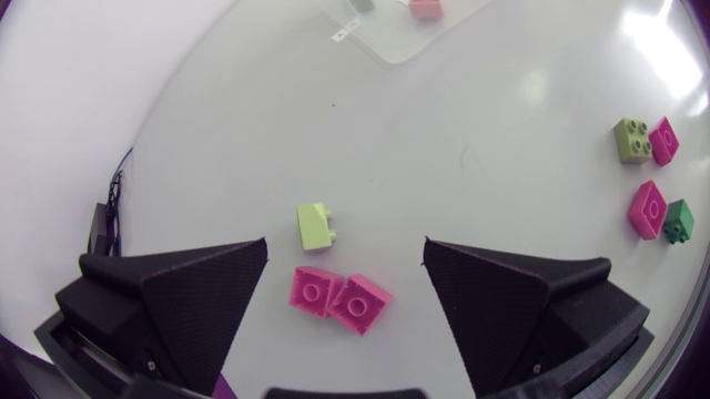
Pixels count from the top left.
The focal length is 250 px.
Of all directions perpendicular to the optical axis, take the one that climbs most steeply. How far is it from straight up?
around 66 deg
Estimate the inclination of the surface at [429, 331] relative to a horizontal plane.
around 0 deg
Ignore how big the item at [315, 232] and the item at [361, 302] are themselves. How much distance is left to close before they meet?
around 0.024 m
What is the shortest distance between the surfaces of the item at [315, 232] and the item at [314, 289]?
around 0.015 m
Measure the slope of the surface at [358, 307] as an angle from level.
around 2 deg
